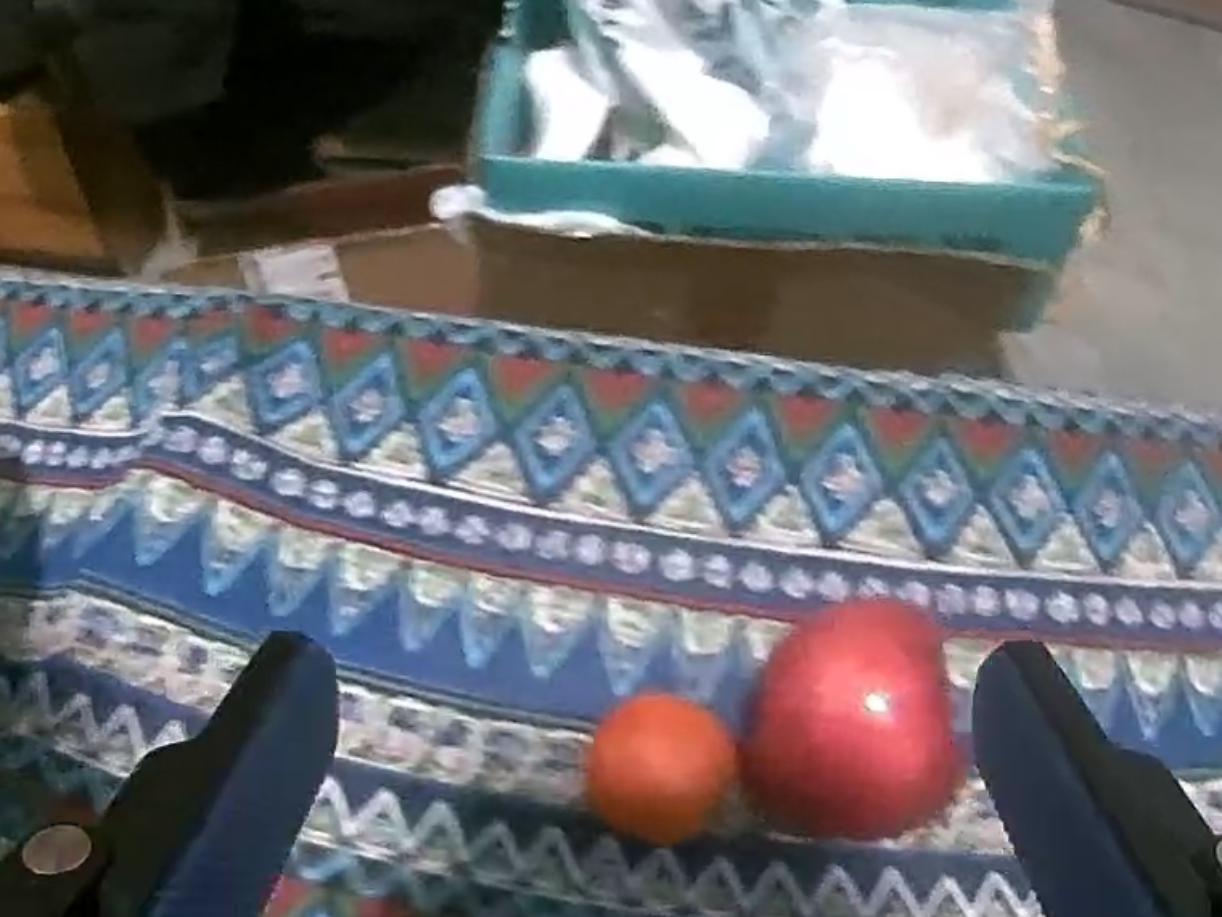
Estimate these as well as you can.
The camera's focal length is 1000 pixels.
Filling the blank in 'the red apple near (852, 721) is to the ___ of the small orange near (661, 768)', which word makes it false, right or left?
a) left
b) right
a

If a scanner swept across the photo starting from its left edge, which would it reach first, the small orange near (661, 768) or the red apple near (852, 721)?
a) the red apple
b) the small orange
b

